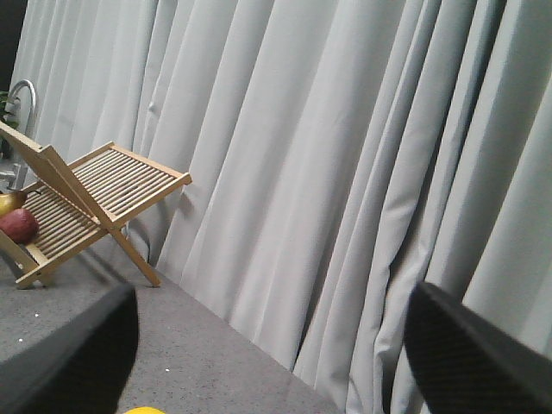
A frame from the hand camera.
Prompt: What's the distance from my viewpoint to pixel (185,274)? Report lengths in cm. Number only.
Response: 101.7

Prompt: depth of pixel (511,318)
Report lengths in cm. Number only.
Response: 56.4

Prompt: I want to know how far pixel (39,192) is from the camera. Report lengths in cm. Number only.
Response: 113.6

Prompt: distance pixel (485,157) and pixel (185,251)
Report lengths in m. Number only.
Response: 0.704

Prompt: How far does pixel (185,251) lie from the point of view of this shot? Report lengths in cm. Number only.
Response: 103.2

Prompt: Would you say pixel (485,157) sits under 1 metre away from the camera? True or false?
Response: true

